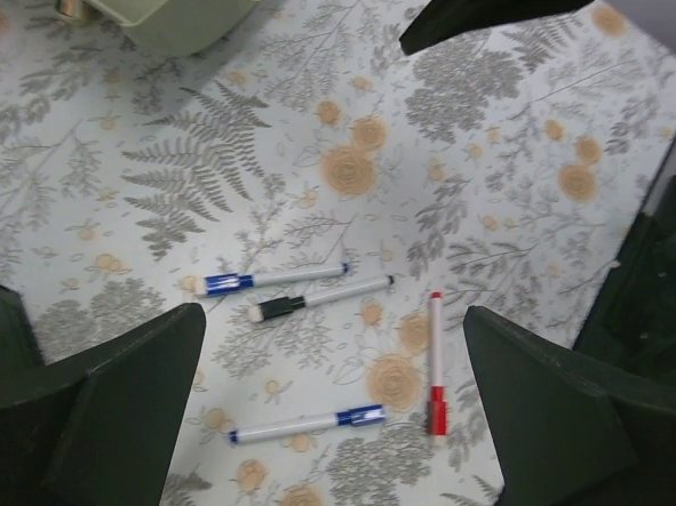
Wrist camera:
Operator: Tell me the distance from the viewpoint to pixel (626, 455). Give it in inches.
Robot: From where the picture was taken, pixel (626, 455) is about 2.6 inches away.
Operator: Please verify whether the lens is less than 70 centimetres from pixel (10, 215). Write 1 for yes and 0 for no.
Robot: 1
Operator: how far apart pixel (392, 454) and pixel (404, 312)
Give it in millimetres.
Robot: From pixel (392, 454) to pixel (404, 312) it is 102 millimetres.
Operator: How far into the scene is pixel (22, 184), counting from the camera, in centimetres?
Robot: From where the picture was taken, pixel (22, 184) is about 31.4 centimetres away.
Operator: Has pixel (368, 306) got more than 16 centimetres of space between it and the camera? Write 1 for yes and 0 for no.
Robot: 1
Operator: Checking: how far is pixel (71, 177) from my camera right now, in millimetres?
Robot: In this image, the depth of pixel (71, 177) is roughly 322 millimetres.
